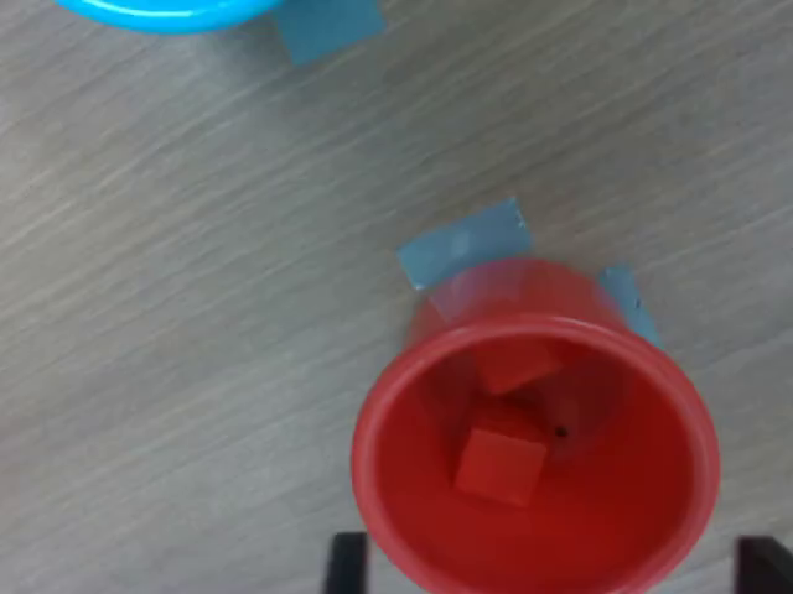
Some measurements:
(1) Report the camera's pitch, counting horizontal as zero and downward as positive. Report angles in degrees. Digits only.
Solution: 68
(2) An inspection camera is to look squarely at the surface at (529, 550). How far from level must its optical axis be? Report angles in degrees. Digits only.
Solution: 3
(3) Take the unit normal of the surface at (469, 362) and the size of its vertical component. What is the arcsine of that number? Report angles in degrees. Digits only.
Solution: 84
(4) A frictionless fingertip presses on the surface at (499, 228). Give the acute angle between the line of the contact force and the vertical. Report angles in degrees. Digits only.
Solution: 1
